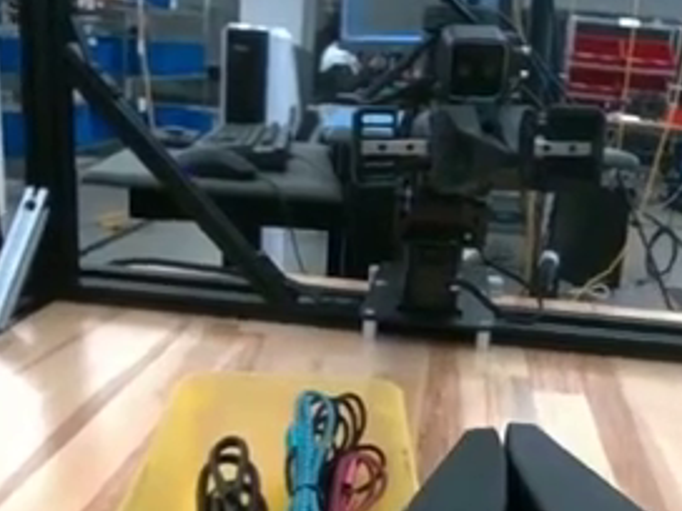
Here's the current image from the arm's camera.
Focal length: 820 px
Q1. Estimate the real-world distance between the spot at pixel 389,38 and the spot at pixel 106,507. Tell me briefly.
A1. Estimated: 103.6 cm.

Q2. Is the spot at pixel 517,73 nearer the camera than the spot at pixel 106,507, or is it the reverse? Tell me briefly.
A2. The nearer one is the spot at pixel 106,507.

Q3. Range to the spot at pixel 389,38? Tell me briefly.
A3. The camera is 134.4 cm from the spot at pixel 389,38.

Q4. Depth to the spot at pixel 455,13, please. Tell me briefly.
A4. Looks like 64.3 cm.

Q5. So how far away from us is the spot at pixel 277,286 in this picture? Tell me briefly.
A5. Maybe 78.4 cm.

